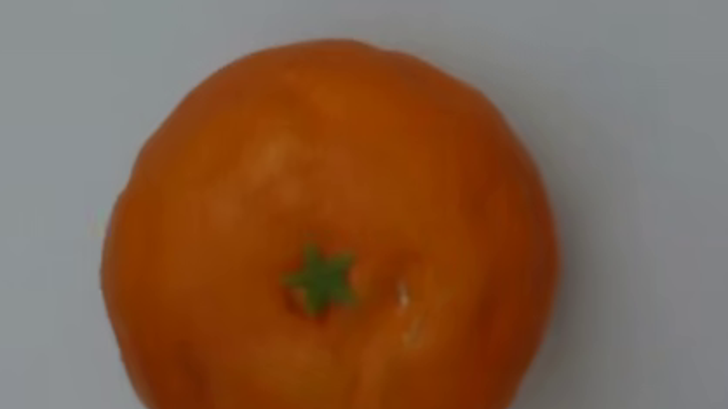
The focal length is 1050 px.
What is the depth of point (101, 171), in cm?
21.0
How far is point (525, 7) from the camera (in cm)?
19.8
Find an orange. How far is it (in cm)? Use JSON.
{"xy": [331, 258], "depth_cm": 14.8}
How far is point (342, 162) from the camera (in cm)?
14.9
